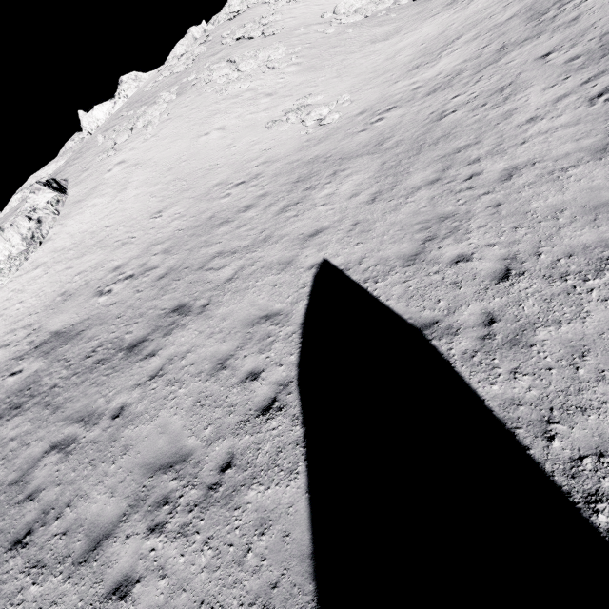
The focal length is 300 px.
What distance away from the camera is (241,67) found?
2612 centimetres

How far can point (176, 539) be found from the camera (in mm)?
5234

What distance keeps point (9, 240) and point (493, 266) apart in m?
26.8

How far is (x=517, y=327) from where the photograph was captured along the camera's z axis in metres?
5.71

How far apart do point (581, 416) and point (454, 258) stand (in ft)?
13.9

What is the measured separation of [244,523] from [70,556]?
3.62 m

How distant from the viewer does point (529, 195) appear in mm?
8031

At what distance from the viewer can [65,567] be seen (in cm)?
558

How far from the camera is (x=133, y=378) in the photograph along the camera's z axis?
355 inches

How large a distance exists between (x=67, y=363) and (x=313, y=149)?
586 inches

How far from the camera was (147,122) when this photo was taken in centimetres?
2639

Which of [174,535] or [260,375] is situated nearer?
[174,535]

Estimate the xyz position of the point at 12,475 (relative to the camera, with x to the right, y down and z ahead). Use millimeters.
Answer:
(-7737, 4531, 8078)

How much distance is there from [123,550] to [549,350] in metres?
8.23

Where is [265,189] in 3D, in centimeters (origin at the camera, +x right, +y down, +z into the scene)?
(-199, -579, 1538)

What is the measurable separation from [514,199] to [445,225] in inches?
71.4

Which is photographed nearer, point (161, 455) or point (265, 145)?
point (161, 455)

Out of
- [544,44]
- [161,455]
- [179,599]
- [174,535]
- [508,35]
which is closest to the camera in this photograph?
[179,599]

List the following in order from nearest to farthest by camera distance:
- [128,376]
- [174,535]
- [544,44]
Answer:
[174,535]
[128,376]
[544,44]

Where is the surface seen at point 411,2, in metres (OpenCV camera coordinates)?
(9.83, -27.75, 27.97)

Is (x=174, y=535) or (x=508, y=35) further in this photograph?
(x=508, y=35)

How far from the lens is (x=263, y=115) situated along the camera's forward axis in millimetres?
21438

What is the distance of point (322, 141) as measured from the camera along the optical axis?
16688mm
